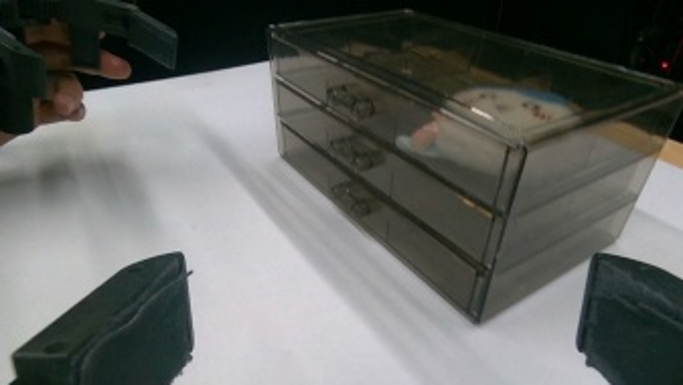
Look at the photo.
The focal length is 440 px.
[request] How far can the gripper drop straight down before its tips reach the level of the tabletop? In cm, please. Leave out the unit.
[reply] 10.6
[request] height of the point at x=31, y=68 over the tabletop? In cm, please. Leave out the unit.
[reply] 11.5
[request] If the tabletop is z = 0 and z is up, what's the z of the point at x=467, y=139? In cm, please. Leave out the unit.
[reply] 9.5
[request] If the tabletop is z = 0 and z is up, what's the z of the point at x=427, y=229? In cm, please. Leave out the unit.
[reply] 3.6
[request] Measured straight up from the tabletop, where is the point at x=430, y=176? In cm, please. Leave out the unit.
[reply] 6.7
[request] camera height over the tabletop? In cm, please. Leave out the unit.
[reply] 18.2
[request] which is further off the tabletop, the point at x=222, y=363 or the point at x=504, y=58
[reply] point at x=504, y=58
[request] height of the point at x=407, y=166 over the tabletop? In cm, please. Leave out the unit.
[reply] 6.5
